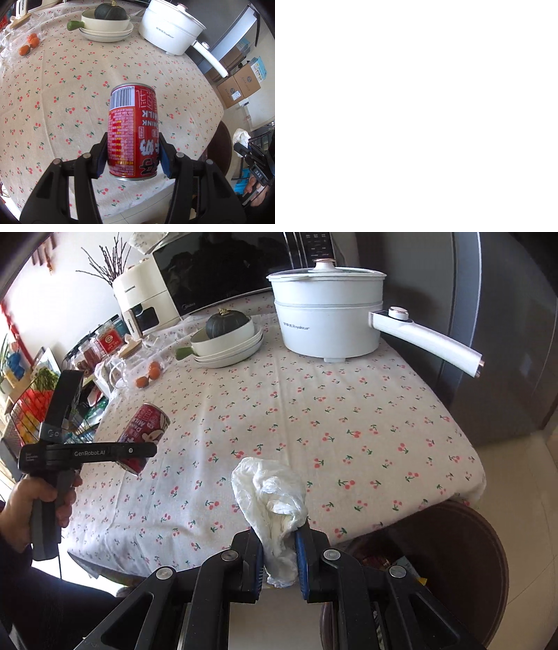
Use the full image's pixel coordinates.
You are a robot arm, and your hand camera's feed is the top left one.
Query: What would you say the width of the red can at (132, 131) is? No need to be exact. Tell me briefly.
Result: Close to 2 inches.
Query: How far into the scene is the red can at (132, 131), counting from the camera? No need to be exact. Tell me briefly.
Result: Estimated at 3 inches.
